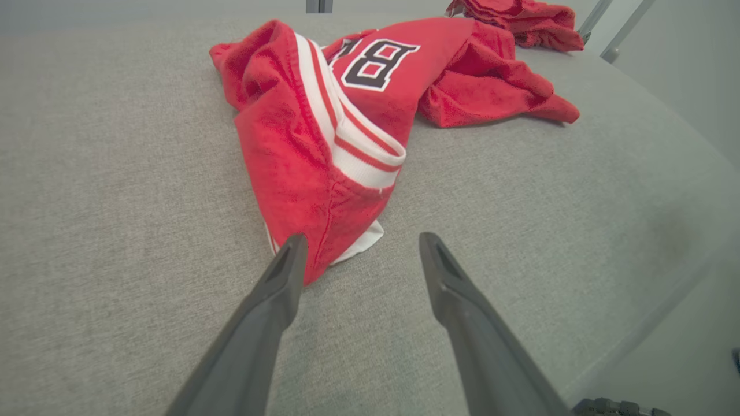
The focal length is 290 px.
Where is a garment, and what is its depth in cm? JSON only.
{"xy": [540, 22], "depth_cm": 36.9}
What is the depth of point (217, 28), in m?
0.29
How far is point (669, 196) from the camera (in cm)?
27.0
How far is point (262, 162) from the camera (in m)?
0.14
